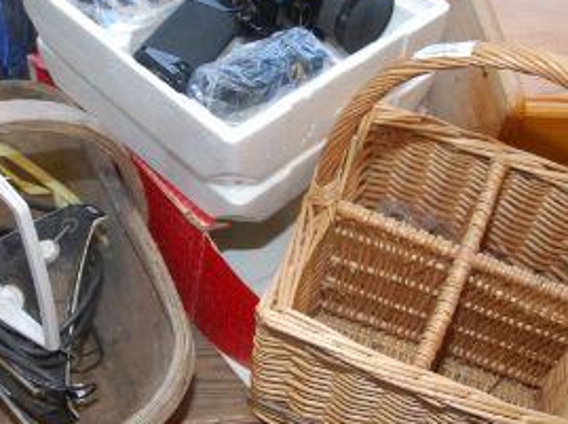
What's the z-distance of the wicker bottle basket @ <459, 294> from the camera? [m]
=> 0.968 m
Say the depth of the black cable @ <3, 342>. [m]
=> 0.953 m
